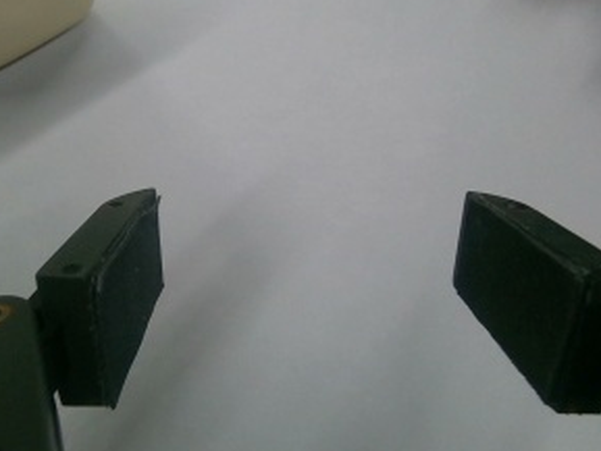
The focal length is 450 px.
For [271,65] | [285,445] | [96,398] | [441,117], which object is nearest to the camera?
[96,398]

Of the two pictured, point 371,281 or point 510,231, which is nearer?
point 510,231

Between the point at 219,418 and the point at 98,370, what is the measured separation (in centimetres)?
7.6

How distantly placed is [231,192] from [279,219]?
0.021 meters

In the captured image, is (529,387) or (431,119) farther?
(431,119)

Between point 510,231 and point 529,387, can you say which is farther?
point 529,387

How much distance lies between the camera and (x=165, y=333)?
141 millimetres

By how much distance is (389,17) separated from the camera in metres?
0.250

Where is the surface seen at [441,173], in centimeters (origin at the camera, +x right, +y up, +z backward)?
(6.4, 2.4, -21.2)

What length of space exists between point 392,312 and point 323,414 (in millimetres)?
46

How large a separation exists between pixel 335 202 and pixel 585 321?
4.65 inches

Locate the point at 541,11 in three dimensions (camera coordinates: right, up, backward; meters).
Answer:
(0.158, 0.141, -0.305)

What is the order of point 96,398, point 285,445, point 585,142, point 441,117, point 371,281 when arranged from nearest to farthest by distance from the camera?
point 96,398, point 285,445, point 371,281, point 441,117, point 585,142

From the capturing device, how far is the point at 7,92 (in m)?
0.158

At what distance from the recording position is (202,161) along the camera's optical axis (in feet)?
0.567

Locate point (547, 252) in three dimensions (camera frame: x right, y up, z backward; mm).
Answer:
(41, -4, -79)

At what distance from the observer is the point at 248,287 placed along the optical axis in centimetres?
15.7

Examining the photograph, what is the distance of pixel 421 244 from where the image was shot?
19.0 cm

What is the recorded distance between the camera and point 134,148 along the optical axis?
0.165m

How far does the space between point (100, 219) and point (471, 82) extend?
22.2 cm

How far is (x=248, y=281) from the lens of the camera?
0.158 metres

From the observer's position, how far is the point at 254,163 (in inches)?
7.08

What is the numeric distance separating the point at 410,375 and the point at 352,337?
2.4 centimetres
